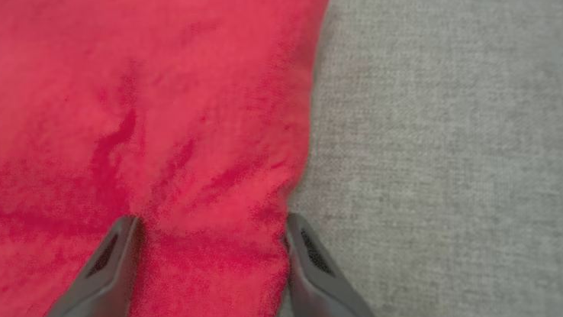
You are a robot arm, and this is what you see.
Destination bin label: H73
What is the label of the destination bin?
H73
what is distance between the point at column 366, row 43 and the point at column 474, row 46
Report lengths in inches.
1.1 in
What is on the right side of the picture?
It is a plain surface covered in woven fabric.
Where along the depth axis is the garment @ column 40, row 140, counting from the camera (inches)?
3.5 in
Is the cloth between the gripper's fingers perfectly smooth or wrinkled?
Slightly wrinkled
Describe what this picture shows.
Two gripper fingers are positioned at a piece of red fabric that lies on a grey woven surface.
